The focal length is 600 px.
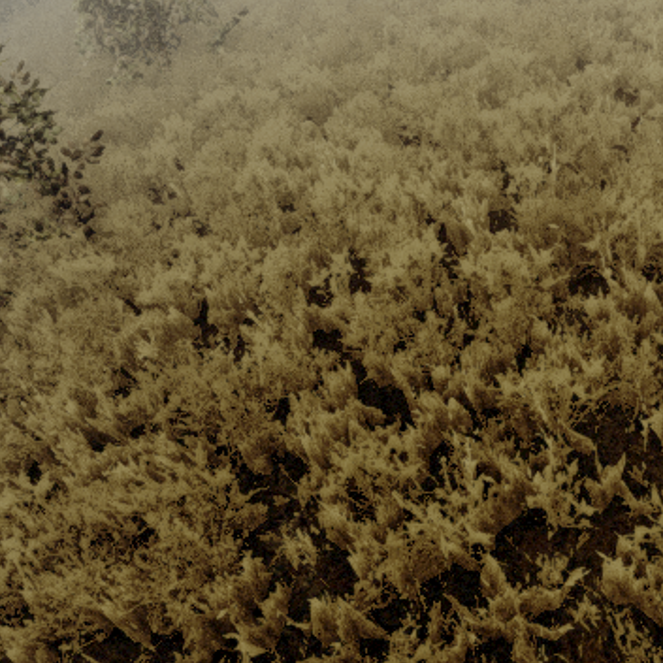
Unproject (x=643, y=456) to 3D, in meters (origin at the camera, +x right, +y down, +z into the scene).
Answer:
(1.83, 0.72, 3.42)

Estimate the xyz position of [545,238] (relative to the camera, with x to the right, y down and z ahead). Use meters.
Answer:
(1.75, -0.77, 4.66)

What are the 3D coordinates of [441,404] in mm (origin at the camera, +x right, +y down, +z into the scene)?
(710, 434, 3791)

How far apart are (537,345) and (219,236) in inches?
138

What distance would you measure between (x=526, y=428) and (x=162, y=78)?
961 centimetres

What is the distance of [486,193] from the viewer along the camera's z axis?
17.6 feet

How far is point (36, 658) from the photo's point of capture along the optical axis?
3.77 metres

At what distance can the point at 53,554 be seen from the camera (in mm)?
4053

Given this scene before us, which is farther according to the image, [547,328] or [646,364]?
[547,328]

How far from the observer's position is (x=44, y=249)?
6576 millimetres

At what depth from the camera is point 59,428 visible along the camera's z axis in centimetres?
484

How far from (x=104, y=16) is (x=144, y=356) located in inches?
369

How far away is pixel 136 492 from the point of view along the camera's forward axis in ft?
11.7

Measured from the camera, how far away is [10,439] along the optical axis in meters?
5.19

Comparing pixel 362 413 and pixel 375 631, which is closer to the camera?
pixel 375 631

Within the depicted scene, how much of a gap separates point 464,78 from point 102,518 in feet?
20.0

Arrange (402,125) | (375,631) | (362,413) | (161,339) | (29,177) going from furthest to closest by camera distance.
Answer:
(402,125)
(29,177)
(161,339)
(362,413)
(375,631)

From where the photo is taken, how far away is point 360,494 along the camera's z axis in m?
3.95

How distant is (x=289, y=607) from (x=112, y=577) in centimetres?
96

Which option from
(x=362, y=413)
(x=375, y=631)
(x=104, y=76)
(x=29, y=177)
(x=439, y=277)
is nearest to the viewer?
(x=375, y=631)

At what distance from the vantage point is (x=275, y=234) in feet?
19.1

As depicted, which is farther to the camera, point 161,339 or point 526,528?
point 161,339

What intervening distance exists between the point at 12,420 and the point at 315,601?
3.36 m
